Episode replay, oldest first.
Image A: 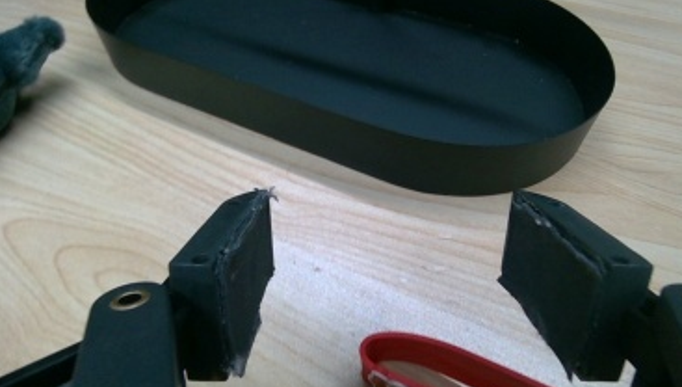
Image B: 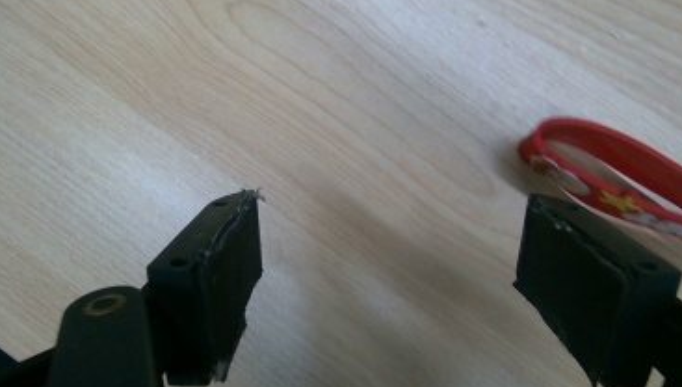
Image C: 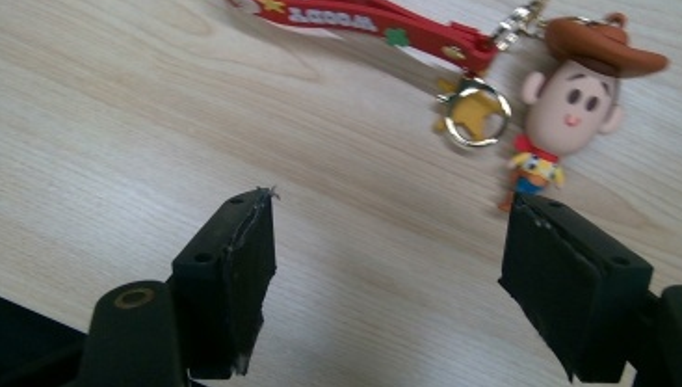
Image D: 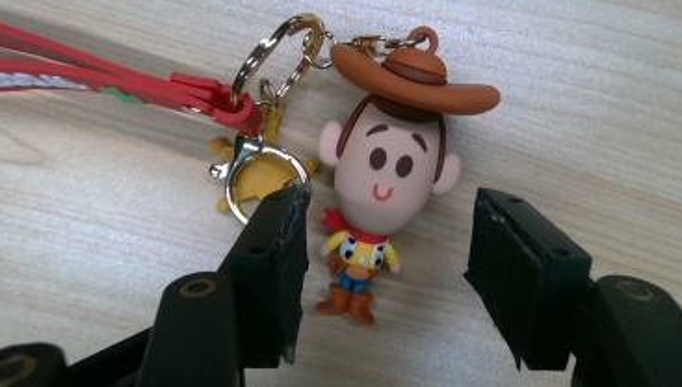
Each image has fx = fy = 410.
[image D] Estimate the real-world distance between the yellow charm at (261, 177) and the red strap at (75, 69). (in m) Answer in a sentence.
That's roughly 0.048 m.
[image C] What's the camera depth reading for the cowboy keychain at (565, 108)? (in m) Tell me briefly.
Roughly 0.137 m.
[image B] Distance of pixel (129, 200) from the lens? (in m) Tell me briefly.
0.136 m or so.
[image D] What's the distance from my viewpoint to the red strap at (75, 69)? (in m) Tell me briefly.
0.092 m, roughly.
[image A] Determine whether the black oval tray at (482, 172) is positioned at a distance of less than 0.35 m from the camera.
yes
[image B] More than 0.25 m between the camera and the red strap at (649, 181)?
no
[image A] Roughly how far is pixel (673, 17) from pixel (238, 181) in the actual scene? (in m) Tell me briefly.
0.326 m
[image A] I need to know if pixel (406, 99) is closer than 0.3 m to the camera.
yes
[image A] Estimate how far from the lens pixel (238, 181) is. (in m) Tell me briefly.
Looks like 0.182 m.
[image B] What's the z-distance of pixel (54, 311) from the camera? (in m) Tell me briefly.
0.136 m or so.
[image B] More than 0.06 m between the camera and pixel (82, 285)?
yes
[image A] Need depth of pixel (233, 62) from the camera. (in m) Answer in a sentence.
Its depth is about 0.241 m.
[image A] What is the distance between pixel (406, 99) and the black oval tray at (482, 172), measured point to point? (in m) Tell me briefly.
Looks like 0.072 m.
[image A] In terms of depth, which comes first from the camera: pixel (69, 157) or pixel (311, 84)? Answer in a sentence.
Pixel (69, 157) is the nearer one.
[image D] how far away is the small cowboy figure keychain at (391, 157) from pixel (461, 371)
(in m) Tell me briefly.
About 0.077 m apart.
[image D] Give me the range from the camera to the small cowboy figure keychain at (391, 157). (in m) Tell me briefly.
0.081 m, roughly.
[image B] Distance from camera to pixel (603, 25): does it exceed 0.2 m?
no
